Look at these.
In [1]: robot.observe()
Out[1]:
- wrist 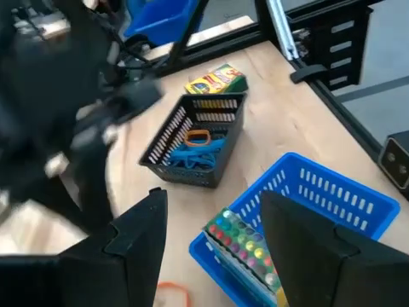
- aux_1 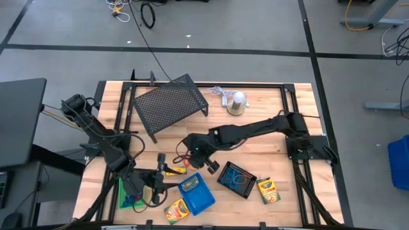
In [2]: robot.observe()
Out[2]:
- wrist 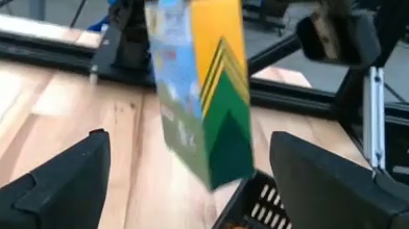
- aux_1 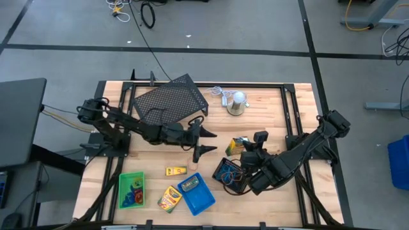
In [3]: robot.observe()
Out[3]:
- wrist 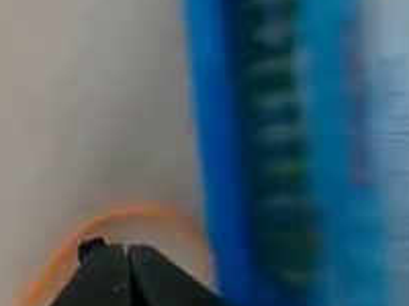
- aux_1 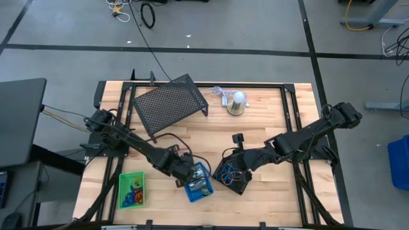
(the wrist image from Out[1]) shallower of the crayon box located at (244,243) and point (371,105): The crayon box located at (244,243)
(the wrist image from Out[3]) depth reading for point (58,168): 145 mm
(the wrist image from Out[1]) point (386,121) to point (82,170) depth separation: 1253 mm
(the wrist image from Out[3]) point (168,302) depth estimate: 83 mm
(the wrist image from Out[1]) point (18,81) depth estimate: 126 mm
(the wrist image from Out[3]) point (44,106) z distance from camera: 145 mm
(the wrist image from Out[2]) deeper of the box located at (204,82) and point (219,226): Point (219,226)
